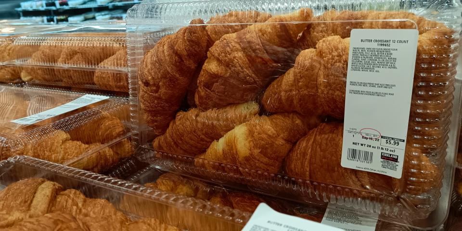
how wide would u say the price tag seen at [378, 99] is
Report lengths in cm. 6.0 cm
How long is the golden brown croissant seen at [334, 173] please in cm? 15.2 cm
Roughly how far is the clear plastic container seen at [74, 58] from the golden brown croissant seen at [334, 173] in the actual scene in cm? 56.9 cm
